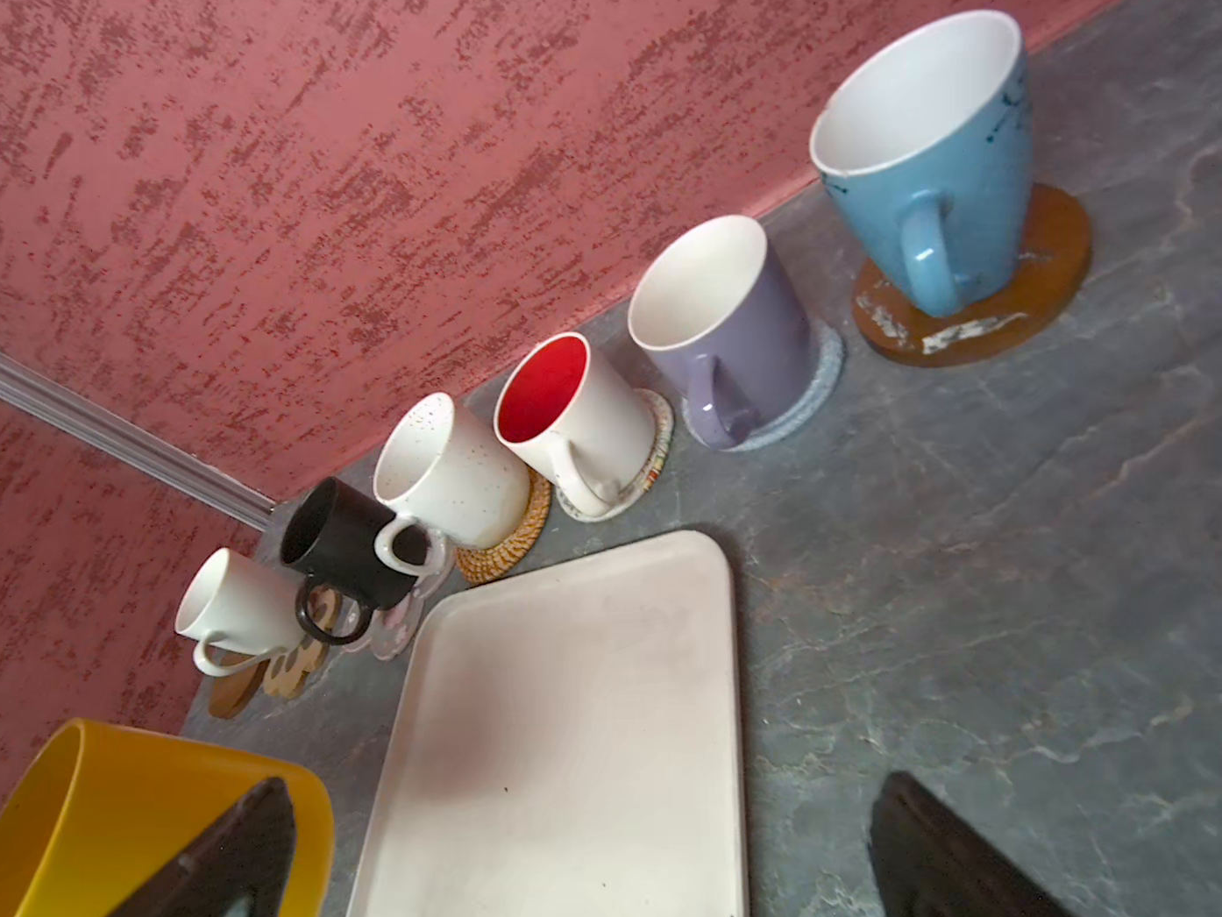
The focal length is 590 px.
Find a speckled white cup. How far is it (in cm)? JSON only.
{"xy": [452, 479], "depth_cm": 41.7}
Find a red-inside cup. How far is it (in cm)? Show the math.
Pixel: (545, 380)
Opposite edges: (504, 439), (579, 338)
Size in the image = √((579 - 504)² + (439 - 338)²) = 126 px
True size ≈ 8.2 cm
Distance from the camera = focal length · true size / size in the image = 590 · 8.2 / 126 = 38.4 cm
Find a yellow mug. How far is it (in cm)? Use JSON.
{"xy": [119, 793], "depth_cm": 18.6}
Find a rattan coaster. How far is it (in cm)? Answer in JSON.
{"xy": [487, 564], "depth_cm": 47.4}
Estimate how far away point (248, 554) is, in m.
0.916
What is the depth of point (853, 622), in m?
0.279
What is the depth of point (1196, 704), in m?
0.197
